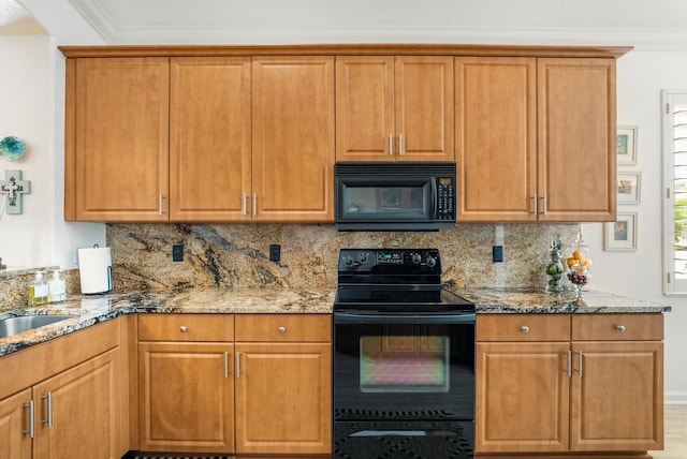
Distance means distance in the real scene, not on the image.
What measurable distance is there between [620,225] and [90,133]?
3.57 meters

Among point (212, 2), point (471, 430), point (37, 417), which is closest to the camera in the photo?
point (37, 417)

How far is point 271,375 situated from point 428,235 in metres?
1.34

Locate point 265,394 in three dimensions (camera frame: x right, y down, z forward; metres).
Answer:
(-0.40, 0.85, 2.02)

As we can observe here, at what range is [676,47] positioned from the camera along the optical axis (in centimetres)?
281

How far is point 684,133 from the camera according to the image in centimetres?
282

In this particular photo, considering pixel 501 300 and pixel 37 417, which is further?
pixel 501 300

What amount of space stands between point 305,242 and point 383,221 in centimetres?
63

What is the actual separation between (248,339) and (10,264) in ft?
4.76

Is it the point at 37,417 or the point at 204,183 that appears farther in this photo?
the point at 204,183

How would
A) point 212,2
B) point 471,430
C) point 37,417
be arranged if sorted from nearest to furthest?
point 37,417
point 471,430
point 212,2

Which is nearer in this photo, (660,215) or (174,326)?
(174,326)

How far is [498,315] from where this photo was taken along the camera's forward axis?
2033 mm

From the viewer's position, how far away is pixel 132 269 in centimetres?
267

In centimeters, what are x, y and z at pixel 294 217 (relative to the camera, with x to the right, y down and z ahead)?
(-29, -7, 234)

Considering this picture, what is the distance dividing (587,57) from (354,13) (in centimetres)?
147

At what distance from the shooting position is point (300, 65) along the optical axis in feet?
7.65

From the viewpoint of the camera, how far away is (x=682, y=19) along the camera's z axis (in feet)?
8.81

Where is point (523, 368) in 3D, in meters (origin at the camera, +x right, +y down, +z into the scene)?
(0.93, 0.72, 2.03)

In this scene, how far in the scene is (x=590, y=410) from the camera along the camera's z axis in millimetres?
2025

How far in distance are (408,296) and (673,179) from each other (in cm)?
216

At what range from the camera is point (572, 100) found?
2.34 metres

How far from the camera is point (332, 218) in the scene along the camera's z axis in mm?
2322
